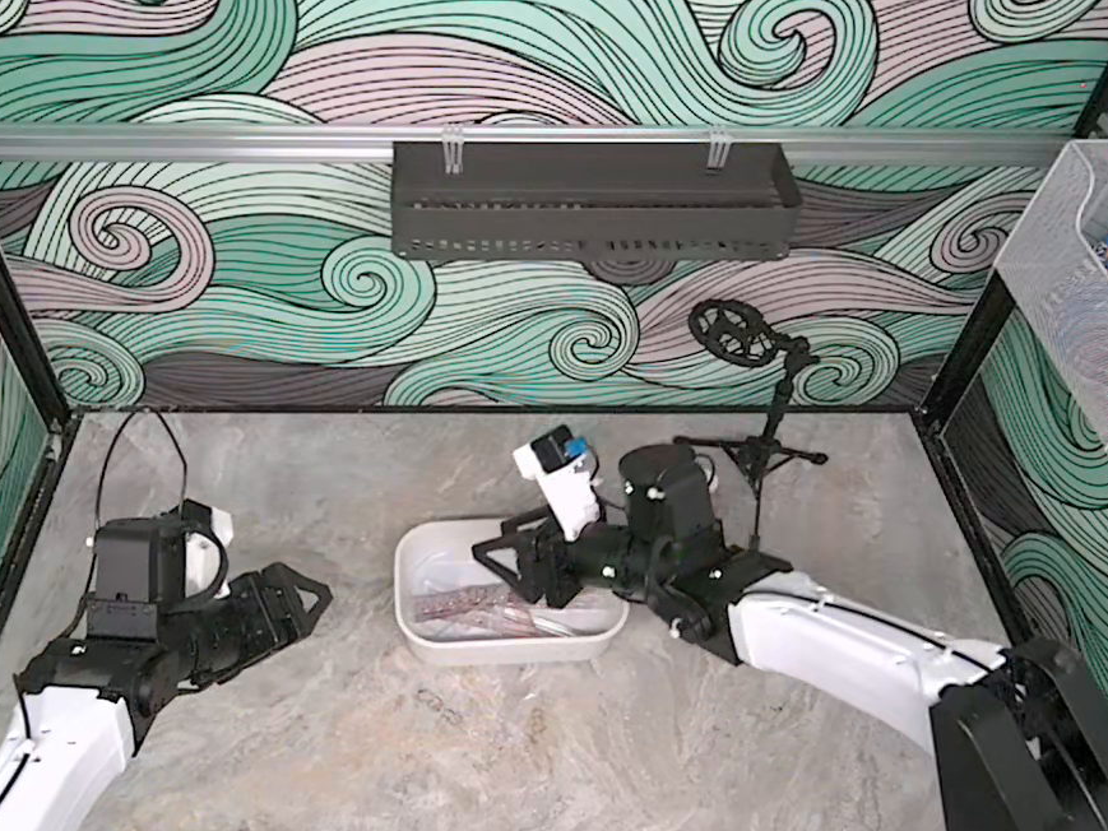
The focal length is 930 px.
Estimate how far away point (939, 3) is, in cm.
88.5
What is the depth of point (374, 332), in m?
1.18
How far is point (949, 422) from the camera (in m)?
1.26
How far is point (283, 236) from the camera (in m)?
1.09
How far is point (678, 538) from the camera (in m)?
0.70
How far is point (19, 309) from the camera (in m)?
1.14
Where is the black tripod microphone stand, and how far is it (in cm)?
(742, 334), 98.4 cm
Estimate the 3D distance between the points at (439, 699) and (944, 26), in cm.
83.4
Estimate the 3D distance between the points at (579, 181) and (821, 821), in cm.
68.0
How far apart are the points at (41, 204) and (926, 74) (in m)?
0.95
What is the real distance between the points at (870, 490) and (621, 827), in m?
0.55
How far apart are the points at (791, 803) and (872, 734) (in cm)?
12.0
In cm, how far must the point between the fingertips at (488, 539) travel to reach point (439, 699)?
20.3
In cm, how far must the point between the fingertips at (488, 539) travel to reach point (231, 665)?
26.3
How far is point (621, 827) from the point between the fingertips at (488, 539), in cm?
30.2
